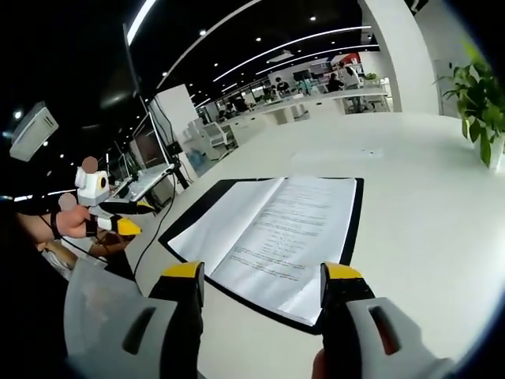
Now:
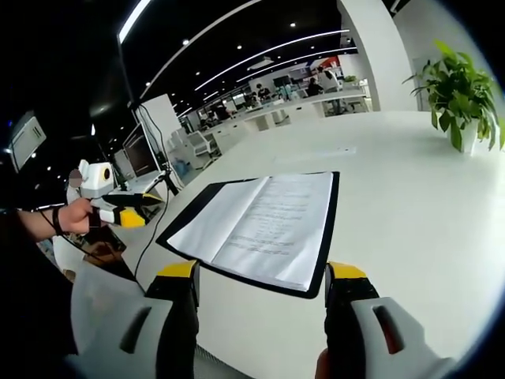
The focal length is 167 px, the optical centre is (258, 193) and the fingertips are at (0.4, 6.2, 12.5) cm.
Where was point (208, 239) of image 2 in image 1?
[210, 247]
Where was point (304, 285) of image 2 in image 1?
[311, 320]
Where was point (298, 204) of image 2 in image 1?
[315, 216]
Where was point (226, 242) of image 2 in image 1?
[229, 254]
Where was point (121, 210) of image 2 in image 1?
[118, 219]
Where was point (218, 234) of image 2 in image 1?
[221, 243]
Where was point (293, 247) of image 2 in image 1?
[304, 272]
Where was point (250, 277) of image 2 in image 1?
[252, 301]
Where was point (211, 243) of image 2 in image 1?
[212, 253]
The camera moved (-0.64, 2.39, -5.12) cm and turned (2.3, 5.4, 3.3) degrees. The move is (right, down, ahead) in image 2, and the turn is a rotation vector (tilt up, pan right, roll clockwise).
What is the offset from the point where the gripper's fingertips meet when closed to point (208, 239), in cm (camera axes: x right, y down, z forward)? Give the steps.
Match in image 1: (210, 247)
Lens distortion: small
Without the rotation = (210, 247) rotated by (-2.3, -5.4, -3.3) degrees = (195, 260)
Parallax in y = 260 - 239 = 21 px
Pixels from centre = 260 - 193 = 67 px
Depth = (focal length * move down - pixels from centre * move ahead) / parallax = (167 * 2.39 - 67 * (-5.12)) / 21 = (399.13 - (-343.04)) / 21 = 742.17 / 21 = 35.3 cm
Right of the camera: about -11.3 cm
Down from the camera: about 10.4 cm
Offset = (right, down, depth) - fingertips = (-11.3, 10.4, 35.3) - (0.4, 6.2, 12.5) = (-11.7, 4.2, 22.8) cm
Would closing now pinch that exact spot? no
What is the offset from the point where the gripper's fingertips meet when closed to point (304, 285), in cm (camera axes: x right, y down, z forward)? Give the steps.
Match in image 1: (311, 320)
Lens distortion: too large to triangulate
Estimated depth: about 19.2 cm
Right of the camera: about 6.1 cm
Down from the camera: about 12.3 cm
Offset = (right, down, depth) - fingertips = (6.1, 12.3, 19.2) - (0.4, 6.2, 12.5) = (5.7, 6.1, 6.7) cm
Would closing now pinch that exact spot? no
